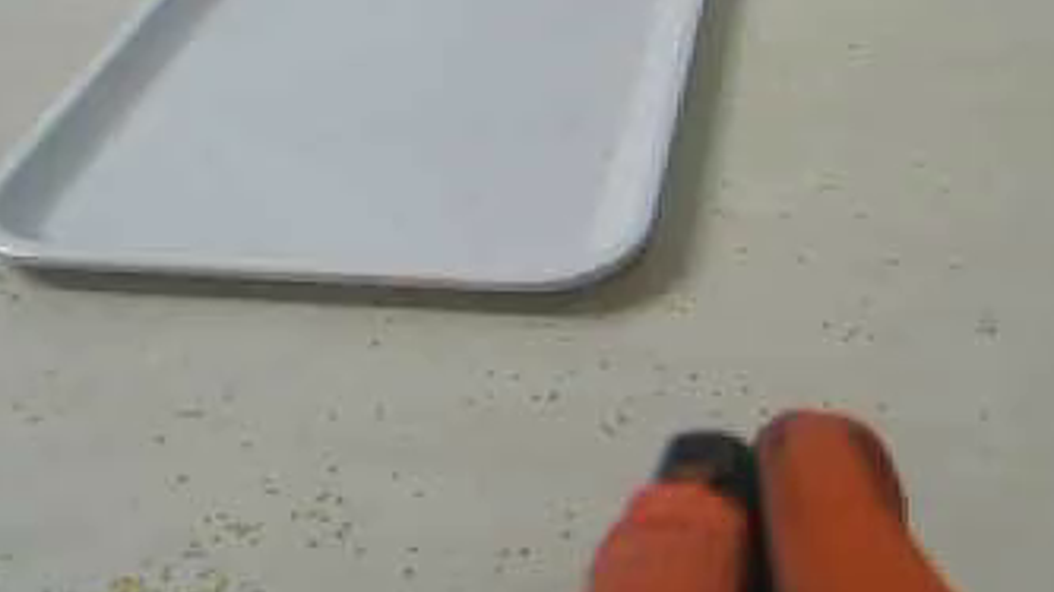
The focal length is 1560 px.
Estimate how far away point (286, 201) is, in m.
0.464
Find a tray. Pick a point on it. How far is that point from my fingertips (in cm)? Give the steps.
Where the fingertips would meet: pixel (763, 565), depth ~ 12.0 cm
Tray: pixel (371, 83), depth ~ 52.1 cm
Forward = object depth - fingertip depth = 52.1 - 12.0 = 40.1 cm
Right of the fingertips ~ -12.6 cm
Down from the fingertips ~ -4.8 cm
Straight-line distance = sqrt(forward**2 + right**2 + down**2) = sqrt(40.1**2 + (-12.6)**2 + (-4.8)**2) = 42.3 cm
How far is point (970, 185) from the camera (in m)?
0.474
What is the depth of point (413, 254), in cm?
44.2
